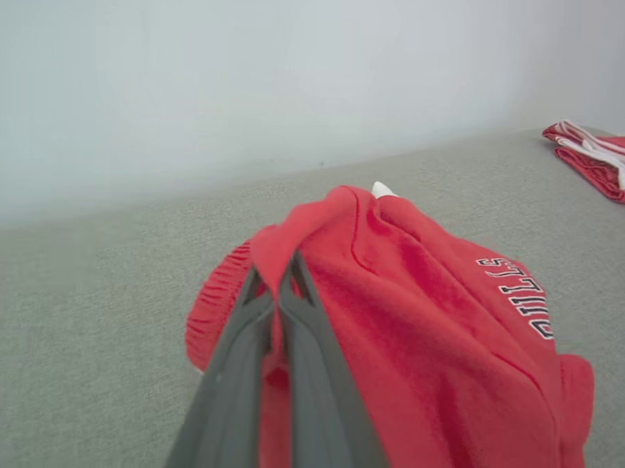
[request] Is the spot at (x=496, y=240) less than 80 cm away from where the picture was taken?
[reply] yes
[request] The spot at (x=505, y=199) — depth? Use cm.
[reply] 36.3 cm
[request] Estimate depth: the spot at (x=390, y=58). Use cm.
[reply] 47.5 cm
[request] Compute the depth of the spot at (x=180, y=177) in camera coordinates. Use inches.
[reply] 17.9 in
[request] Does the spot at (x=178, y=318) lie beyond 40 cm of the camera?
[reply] no
